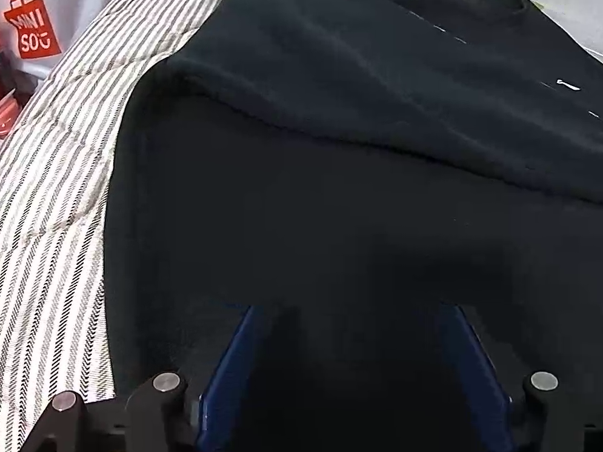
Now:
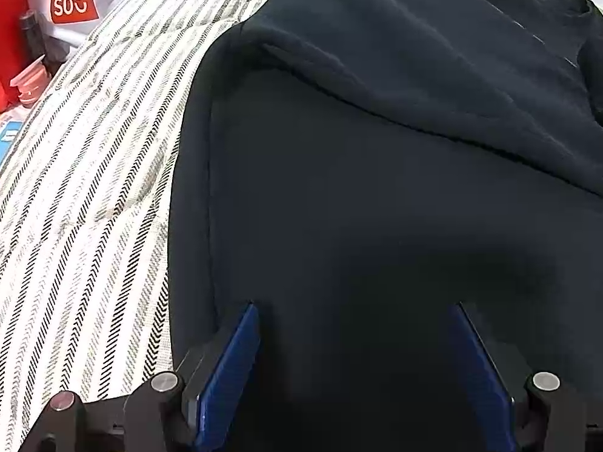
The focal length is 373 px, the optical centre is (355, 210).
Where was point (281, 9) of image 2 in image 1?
[205, 42]
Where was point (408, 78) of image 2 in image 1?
[311, 92]
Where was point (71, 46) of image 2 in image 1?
[39, 79]
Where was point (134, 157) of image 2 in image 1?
[82, 178]
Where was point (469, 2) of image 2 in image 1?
[388, 13]
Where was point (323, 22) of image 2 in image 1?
[237, 50]
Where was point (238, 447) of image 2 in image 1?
on the gripper
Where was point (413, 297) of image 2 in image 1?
[298, 280]
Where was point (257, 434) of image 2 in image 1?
on the gripper
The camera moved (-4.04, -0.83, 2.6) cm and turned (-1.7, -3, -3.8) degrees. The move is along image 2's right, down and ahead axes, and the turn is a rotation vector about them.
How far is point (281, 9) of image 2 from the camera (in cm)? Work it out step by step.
Match in image 1: (205, 42)
Lens distortion: too large to triangulate
Depth by eye: about 18.3 cm
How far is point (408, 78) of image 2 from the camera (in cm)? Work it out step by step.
Match in image 1: (311, 92)
Lens distortion: too large to triangulate
Depth by eye: about 19.7 cm
